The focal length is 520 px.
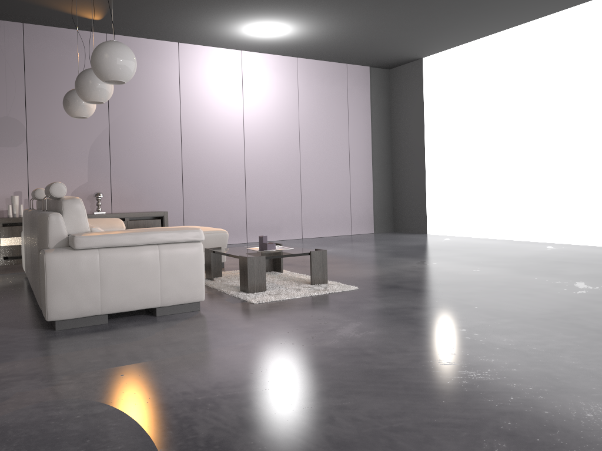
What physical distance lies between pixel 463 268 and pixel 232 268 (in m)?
2.27

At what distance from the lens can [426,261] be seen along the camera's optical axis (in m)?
5.41

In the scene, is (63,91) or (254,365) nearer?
(254,365)

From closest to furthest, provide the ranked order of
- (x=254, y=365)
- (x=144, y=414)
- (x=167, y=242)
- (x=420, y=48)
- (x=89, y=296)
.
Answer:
(x=144, y=414)
(x=254, y=365)
(x=89, y=296)
(x=167, y=242)
(x=420, y=48)

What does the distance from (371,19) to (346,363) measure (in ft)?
18.2

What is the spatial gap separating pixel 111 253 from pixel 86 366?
0.89m

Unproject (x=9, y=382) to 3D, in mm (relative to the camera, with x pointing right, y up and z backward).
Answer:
(-1182, -743, -2113)

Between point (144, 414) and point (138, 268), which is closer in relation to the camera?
point (144, 414)

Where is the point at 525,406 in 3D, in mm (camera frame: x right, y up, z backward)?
(754, -692, -1745)

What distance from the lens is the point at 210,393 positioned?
1933mm

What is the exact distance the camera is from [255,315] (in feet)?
10.5

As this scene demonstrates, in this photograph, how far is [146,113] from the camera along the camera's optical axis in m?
7.35

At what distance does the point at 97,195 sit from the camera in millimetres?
6754

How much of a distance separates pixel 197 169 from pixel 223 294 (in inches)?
162

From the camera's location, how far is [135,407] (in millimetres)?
1821

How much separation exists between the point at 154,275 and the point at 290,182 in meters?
5.43

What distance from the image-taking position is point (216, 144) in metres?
7.87

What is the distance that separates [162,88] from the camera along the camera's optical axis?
7.46 meters

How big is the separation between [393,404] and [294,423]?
0.36m

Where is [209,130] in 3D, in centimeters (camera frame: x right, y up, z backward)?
(-137, 105, -782)

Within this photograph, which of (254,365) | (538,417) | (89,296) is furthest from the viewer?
(89,296)

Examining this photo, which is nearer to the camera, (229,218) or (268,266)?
(268,266)

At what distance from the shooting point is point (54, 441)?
5.20 ft
